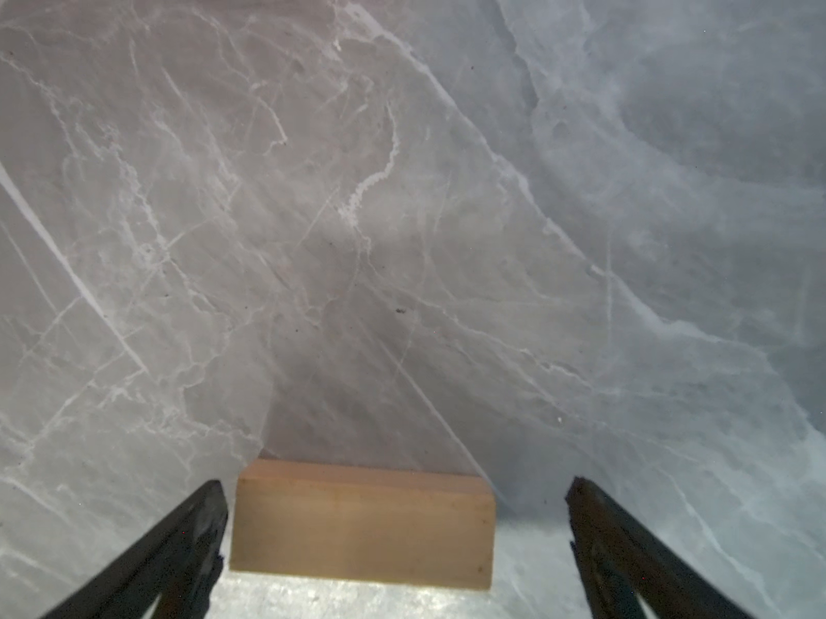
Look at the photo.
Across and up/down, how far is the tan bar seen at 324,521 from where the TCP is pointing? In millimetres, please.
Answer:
20 millimeters left, 11 millimeters down
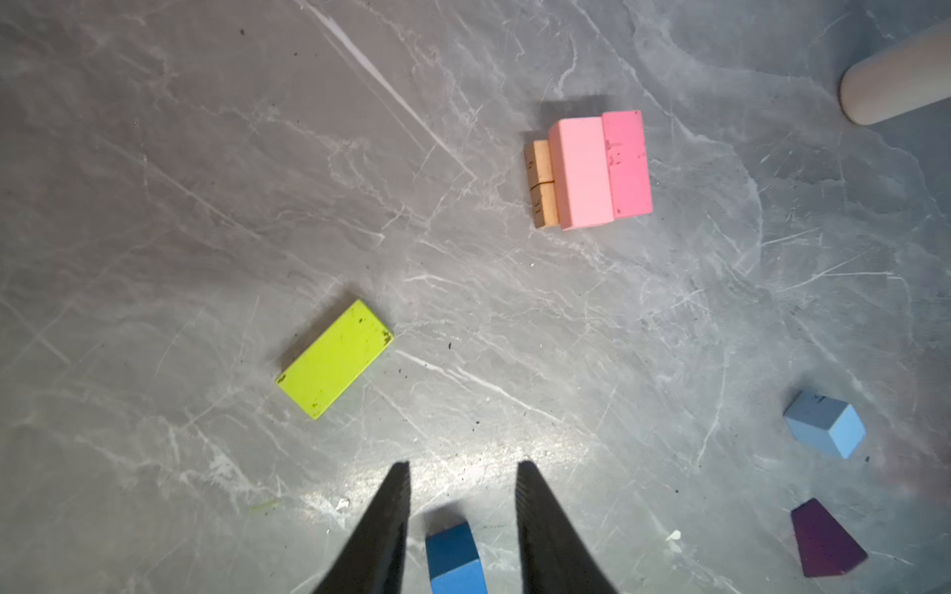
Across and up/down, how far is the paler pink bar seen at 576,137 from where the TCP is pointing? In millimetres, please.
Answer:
71 millimeters right, 75 millimeters up
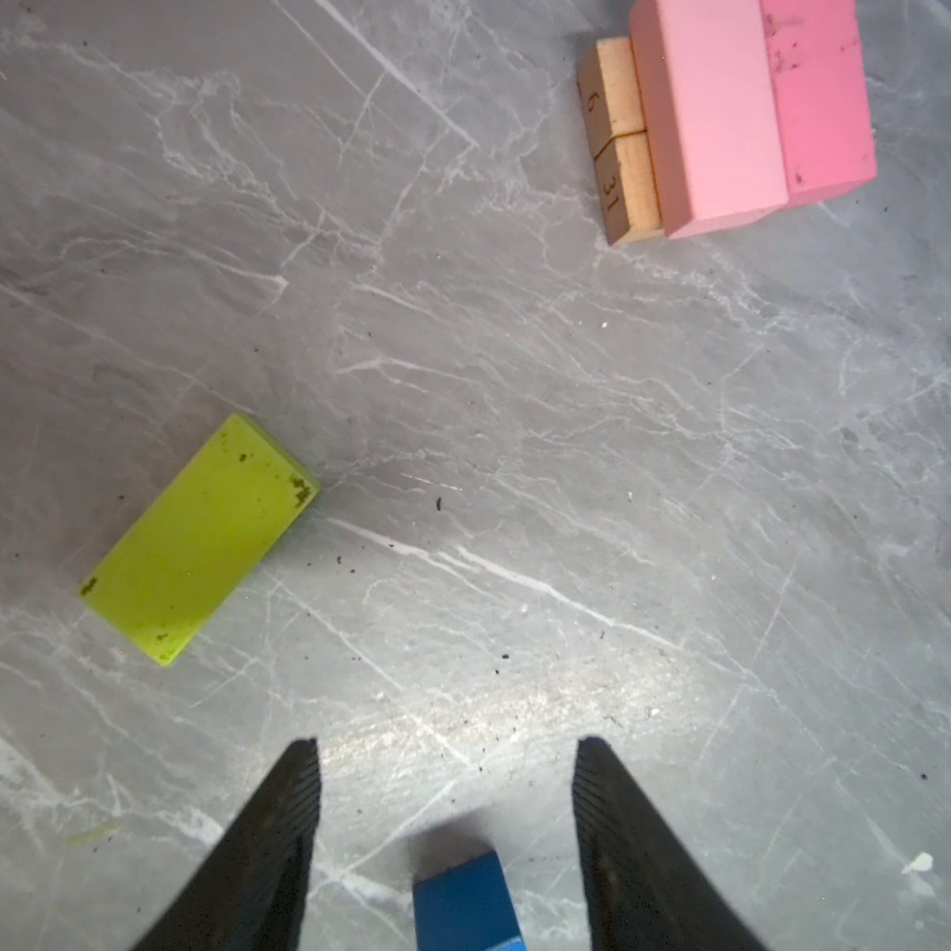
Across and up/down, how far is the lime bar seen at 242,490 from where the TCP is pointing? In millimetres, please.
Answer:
54 millimeters left, 18 millimeters up
